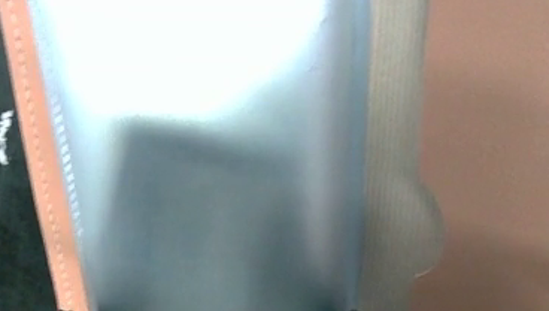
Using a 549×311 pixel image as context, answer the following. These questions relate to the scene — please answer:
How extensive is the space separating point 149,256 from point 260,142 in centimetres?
3.5

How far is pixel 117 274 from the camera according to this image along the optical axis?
0.454 ft

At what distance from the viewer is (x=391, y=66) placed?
0.409 feet

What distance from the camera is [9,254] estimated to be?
0.606 feet

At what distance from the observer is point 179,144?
5.03 inches

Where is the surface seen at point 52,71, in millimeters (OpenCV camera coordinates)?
(-43, -16, 125)

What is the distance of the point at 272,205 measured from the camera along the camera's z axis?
13.3 centimetres

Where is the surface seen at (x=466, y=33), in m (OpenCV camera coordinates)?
(0.031, -0.020, 0.114)

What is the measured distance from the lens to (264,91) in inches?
4.88

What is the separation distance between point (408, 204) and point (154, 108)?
0.05m

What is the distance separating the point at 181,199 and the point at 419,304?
0.05m

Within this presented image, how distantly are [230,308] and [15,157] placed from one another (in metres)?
0.07

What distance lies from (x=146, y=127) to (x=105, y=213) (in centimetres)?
2.1

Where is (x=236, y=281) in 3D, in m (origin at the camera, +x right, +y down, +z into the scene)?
(-0.008, 0.028, 0.140)

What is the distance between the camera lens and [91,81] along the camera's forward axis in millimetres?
124

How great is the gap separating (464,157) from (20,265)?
13.2 cm

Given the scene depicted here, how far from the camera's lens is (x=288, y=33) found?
0.12 meters

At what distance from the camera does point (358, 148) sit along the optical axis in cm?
13.1
